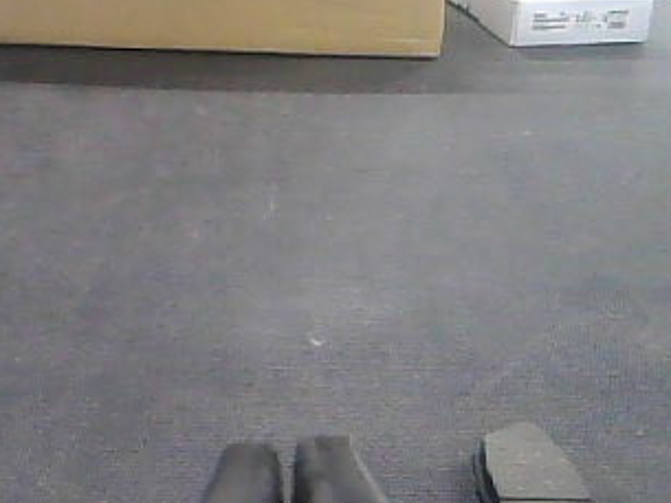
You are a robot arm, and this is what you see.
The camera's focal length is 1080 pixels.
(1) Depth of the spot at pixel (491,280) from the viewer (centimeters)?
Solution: The spot at pixel (491,280) sits about 57.7 centimeters away.
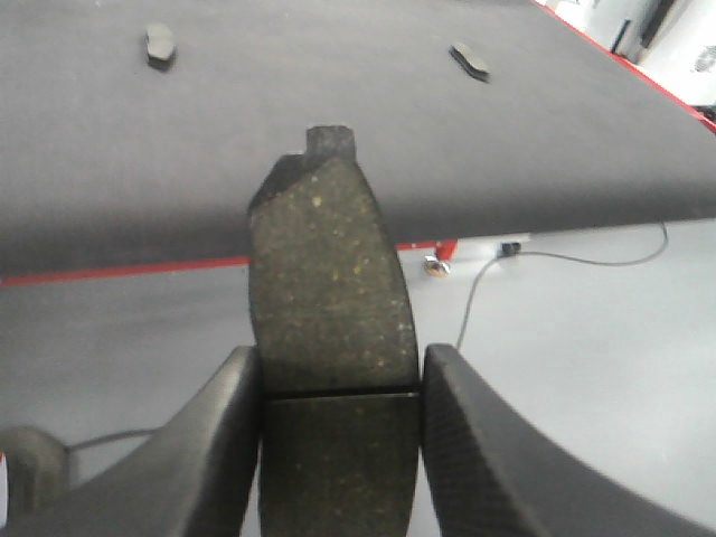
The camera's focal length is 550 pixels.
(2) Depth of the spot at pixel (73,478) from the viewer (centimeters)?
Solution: The spot at pixel (73,478) sits about 108.8 centimeters away.
